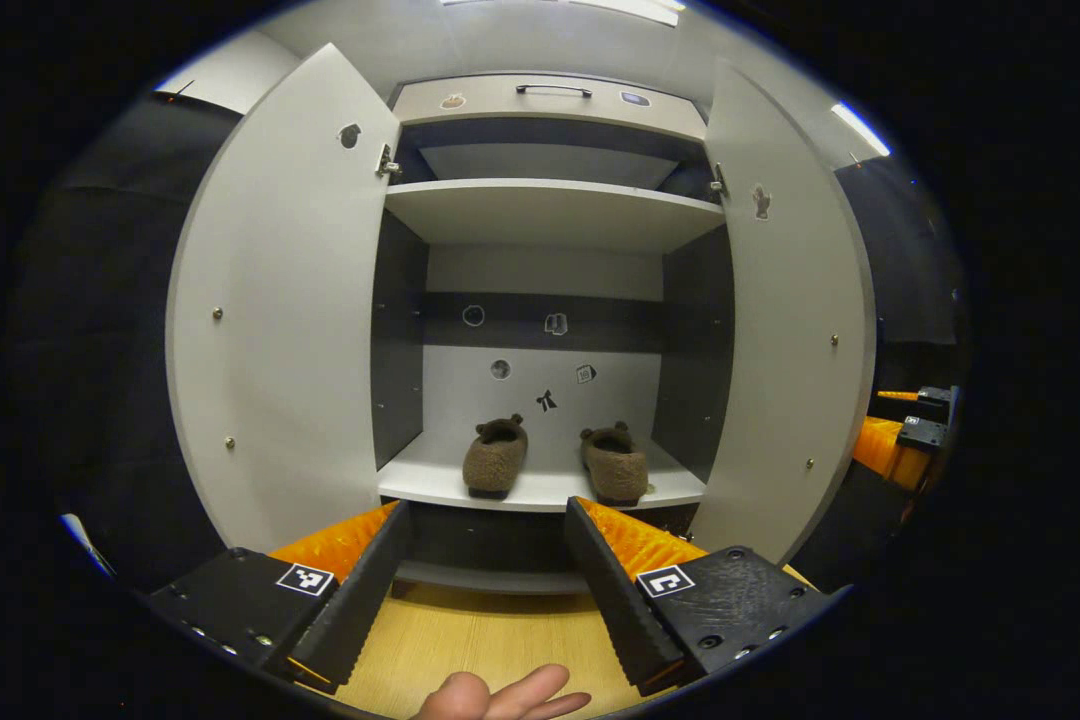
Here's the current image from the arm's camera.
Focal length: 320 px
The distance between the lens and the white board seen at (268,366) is 22cm.
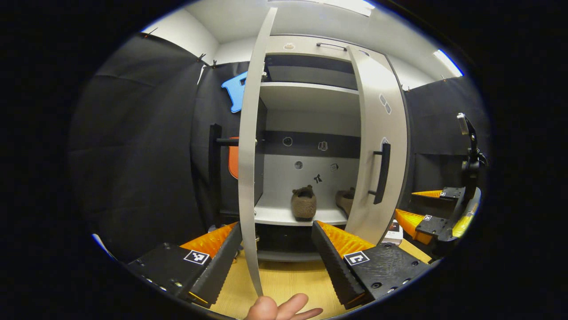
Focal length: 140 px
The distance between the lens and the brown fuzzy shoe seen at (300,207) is 42cm.
